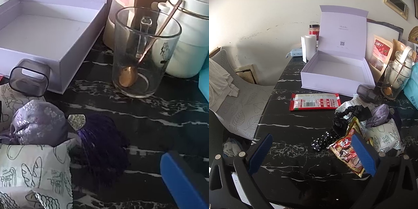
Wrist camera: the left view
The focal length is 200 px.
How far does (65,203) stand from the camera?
0.548ft

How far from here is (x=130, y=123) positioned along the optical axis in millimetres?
272

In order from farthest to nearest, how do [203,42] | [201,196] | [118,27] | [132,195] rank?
[203,42]
[118,27]
[132,195]
[201,196]

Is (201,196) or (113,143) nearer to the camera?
(201,196)

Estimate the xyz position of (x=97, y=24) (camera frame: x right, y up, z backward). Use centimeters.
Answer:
(-1.1, 15.5, -37.3)

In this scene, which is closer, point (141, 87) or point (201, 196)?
point (201, 196)

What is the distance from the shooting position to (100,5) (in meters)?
0.398

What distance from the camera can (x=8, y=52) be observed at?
0.856ft

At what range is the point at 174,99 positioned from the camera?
31.0 centimetres

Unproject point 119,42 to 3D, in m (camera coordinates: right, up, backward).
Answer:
(0.020, 0.077, -0.244)

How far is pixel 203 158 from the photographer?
24.4 cm

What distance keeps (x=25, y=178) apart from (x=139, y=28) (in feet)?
0.834

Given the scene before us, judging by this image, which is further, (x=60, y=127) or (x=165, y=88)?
(x=165, y=88)

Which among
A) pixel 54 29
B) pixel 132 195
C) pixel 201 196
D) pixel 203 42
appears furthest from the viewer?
pixel 54 29

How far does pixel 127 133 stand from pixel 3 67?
213mm

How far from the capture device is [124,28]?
0.221 meters

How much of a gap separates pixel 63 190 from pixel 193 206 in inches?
5.03

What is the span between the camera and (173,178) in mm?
96

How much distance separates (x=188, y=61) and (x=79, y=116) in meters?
0.201

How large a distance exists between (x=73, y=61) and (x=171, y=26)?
155 millimetres

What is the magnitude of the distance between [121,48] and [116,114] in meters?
0.089

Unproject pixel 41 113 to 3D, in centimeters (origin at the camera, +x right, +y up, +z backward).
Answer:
(-6.2, -1.0, -19.5)

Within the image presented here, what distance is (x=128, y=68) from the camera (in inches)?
10.32
